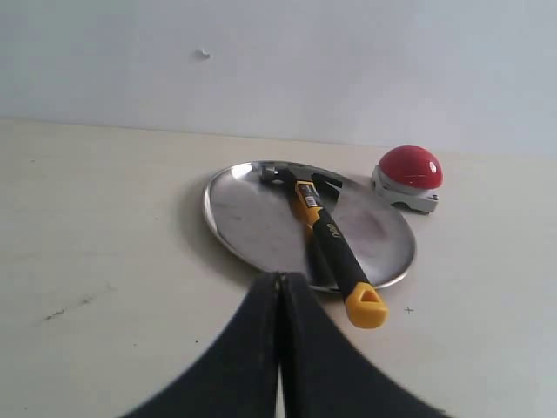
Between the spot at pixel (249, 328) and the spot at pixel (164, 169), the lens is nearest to the spot at pixel (249, 328).
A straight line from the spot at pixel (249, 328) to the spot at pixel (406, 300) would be 388 millimeters long.
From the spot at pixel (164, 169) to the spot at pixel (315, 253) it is 234 millimeters.
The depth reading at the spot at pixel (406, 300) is 439 millimeters.
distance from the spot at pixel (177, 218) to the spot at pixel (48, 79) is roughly 279 millimeters
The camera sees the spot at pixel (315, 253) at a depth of 471 millimeters.
